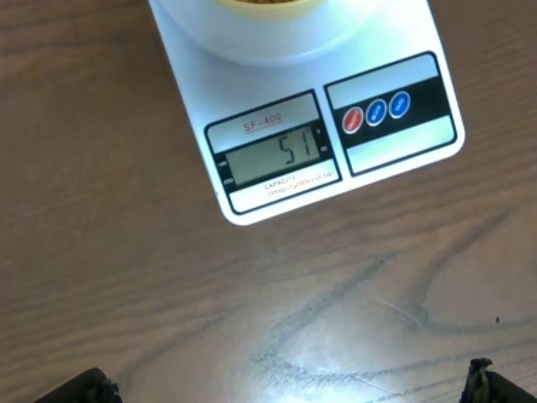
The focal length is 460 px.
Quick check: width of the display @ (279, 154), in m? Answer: Roughly 0.020 metres.
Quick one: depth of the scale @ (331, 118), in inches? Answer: It's 10.5 inches away.
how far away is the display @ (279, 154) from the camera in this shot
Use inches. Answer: Depth: 10.6 inches.
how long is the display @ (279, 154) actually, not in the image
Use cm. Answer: Looks like 5.1 centimetres.
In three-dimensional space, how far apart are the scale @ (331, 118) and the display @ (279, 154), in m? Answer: It comes to 0.036 metres.
